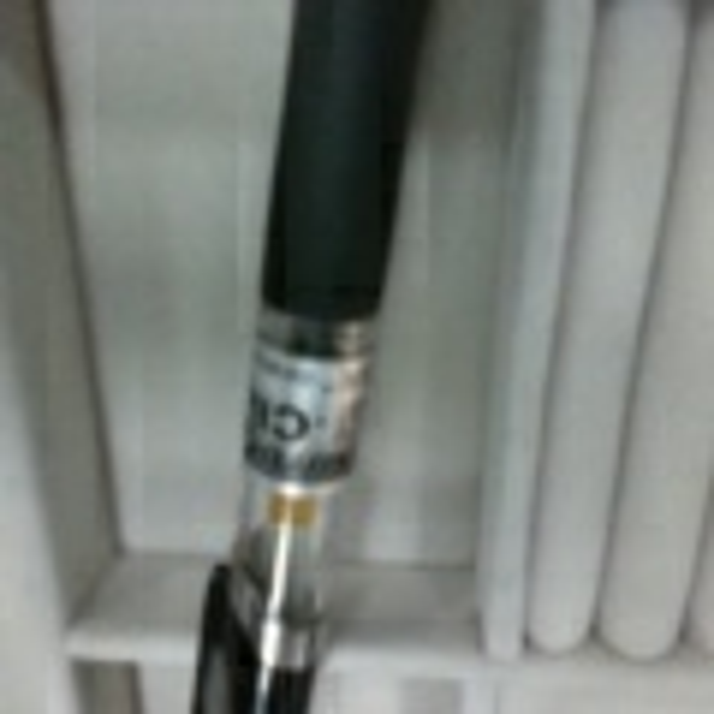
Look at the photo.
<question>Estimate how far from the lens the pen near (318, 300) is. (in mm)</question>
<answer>81 mm</answer>
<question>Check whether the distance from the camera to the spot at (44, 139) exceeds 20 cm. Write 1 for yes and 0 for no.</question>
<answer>0</answer>
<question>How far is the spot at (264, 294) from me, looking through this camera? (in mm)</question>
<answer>83 mm</answer>
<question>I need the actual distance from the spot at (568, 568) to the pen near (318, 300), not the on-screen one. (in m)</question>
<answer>0.048 m</answer>
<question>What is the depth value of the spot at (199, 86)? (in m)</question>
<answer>0.102 m</answer>
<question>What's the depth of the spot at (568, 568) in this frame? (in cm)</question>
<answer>10.7 cm</answer>
